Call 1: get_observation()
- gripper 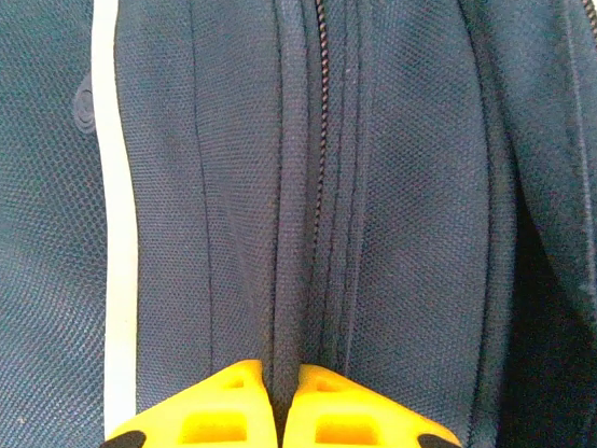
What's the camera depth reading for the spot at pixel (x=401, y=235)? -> approximately 9.7 centimeters
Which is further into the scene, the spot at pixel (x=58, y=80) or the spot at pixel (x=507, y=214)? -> the spot at pixel (x=58, y=80)
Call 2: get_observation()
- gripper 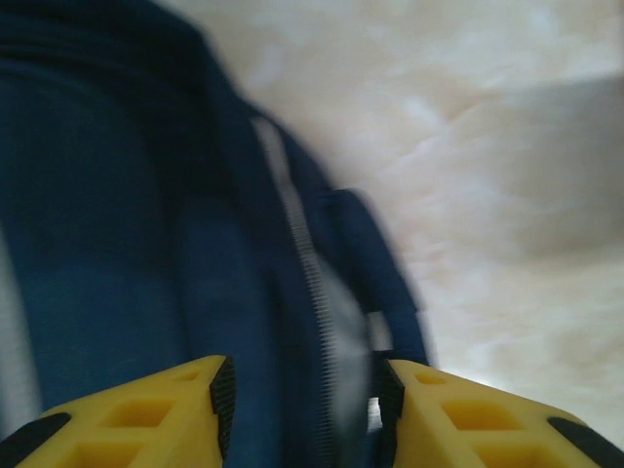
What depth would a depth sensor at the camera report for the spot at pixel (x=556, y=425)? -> approximately 6.2 centimeters
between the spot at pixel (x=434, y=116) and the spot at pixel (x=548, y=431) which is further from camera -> the spot at pixel (x=434, y=116)
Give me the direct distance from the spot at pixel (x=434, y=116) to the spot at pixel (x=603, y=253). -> approximately 13.5 centimeters
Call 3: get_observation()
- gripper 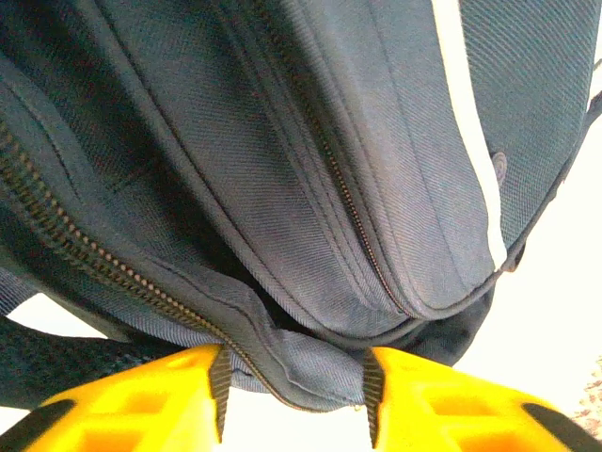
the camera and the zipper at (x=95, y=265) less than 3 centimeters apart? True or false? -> false
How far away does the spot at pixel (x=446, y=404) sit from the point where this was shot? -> approximately 7.3 centimeters
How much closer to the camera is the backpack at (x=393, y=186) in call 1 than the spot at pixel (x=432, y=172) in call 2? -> 12.1 centimeters
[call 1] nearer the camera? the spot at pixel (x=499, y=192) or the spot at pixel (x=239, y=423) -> the spot at pixel (x=239, y=423)
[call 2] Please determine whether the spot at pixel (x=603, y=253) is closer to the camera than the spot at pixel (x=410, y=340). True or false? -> false
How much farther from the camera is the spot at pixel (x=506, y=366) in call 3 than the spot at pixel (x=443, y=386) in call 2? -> 43.5 centimeters
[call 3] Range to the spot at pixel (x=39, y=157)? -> approximately 6.6 centimeters
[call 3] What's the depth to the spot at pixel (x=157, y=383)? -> approximately 7.2 centimeters
